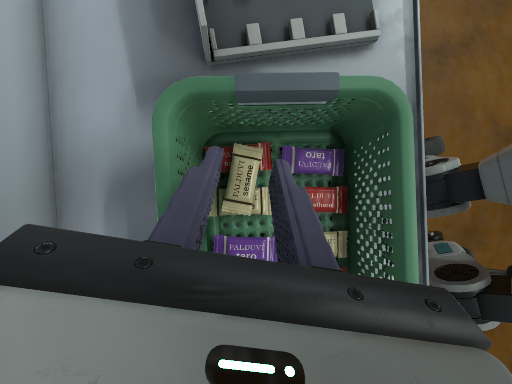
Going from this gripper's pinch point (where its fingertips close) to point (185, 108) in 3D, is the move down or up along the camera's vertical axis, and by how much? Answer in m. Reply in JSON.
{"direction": "up", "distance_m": 0.049}

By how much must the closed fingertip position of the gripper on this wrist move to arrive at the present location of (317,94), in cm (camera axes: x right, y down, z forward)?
(5.7, -6.0, 1.1)

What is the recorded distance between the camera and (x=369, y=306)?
73 mm

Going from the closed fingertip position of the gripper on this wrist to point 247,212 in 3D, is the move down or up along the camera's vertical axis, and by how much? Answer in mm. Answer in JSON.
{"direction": "down", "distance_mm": 38}

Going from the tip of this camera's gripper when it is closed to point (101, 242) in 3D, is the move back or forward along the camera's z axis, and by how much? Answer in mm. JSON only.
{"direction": "back", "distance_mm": 134}

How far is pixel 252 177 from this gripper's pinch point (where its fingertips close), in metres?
0.04

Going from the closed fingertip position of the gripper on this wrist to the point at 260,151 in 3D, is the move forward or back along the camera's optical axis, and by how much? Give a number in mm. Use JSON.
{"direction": "forward", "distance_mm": 48}

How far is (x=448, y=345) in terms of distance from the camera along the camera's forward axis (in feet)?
0.22

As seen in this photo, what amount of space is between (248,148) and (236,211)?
61 mm

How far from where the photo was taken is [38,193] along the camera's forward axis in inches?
9.31

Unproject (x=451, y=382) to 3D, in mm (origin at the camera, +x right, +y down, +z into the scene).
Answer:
(42, 40, 57)

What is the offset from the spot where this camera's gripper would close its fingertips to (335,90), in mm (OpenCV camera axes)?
(72, -63, 10)

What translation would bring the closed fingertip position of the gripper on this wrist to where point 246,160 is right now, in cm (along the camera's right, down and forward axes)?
(-0.2, -1.0, 4.2)

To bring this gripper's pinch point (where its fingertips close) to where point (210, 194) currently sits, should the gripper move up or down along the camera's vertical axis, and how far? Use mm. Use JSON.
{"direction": "down", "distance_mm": 20}

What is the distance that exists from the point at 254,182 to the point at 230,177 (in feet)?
0.07

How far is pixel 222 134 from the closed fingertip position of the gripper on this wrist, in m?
0.08

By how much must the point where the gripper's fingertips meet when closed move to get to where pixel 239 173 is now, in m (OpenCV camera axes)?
(-0.008, 0.002, 0.042)

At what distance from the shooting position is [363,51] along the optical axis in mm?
288

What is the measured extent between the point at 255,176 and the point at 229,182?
0.03m

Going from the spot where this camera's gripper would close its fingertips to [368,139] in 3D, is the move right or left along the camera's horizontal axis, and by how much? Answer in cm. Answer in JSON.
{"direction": "right", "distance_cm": 11.6}
